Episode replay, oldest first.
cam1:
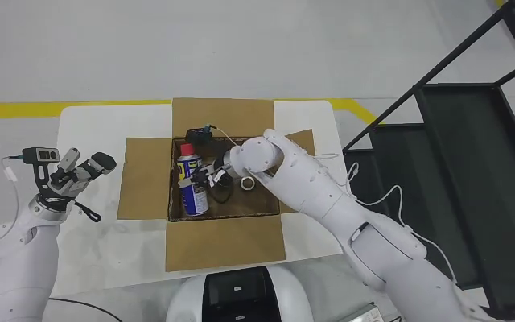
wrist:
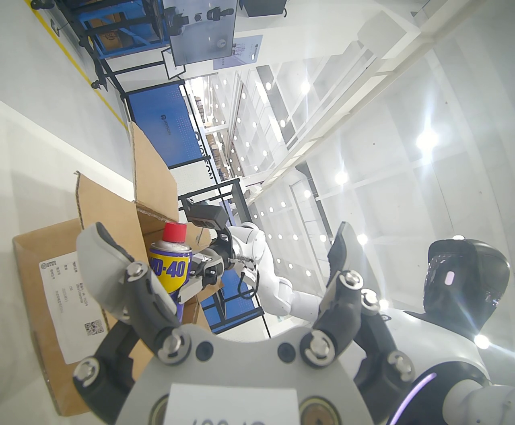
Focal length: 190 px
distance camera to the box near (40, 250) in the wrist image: 0.21 meters
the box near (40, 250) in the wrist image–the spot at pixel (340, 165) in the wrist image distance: 6.12 meters
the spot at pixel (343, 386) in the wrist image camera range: 0.05 meters
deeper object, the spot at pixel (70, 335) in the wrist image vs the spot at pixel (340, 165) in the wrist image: the spot at pixel (340, 165) in the wrist image
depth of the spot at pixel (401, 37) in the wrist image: 2.74 meters
